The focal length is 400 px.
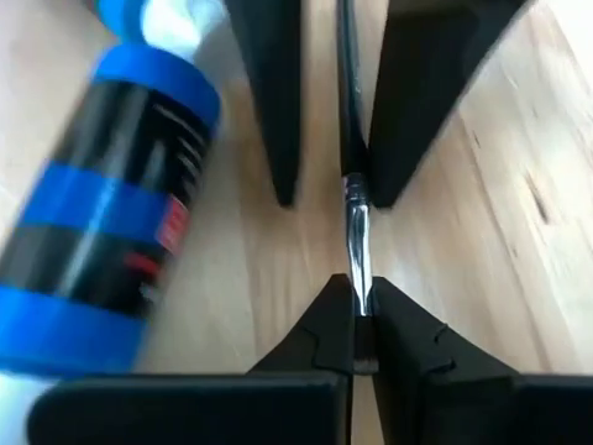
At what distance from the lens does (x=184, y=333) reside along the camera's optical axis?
10.7 centimetres

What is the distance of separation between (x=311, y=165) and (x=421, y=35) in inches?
2.06

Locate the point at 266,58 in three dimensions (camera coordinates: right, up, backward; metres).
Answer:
(-0.006, 0.033, -0.082)

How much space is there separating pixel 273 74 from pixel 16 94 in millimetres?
98

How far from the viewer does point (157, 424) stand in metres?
0.036

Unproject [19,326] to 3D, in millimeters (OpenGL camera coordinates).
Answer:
(-52, -19, -77)

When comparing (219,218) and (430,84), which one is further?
(219,218)

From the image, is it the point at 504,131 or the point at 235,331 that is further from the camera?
the point at 504,131

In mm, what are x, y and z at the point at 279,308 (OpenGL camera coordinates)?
(-4, -23, -109)

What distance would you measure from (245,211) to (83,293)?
4.9cm

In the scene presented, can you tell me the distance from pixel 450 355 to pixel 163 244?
0.219ft

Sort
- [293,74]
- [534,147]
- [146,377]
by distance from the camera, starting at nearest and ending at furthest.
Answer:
1. [146,377]
2. [293,74]
3. [534,147]

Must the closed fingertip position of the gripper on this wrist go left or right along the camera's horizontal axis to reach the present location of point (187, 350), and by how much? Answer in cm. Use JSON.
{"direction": "left", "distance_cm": 4.5}

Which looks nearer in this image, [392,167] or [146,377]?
[146,377]

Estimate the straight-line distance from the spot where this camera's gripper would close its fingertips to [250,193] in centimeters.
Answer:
4.4

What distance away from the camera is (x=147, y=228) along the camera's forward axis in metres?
0.092

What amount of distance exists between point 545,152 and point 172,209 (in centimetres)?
11.8

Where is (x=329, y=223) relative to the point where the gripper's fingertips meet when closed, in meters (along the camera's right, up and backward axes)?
(-0.008, 0.019, -0.010)

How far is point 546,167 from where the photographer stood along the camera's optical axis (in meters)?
0.127

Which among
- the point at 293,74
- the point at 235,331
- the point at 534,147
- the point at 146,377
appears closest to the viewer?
the point at 146,377

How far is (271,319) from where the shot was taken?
0.108 metres

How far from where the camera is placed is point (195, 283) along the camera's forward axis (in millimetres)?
112

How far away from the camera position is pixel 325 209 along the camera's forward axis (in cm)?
12.0

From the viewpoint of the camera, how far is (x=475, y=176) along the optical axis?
125 millimetres

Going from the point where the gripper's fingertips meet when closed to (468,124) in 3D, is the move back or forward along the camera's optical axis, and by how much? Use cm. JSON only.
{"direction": "forward", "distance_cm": 2.4}

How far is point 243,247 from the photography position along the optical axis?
0.115 meters

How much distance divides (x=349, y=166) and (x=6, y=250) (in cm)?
7.9
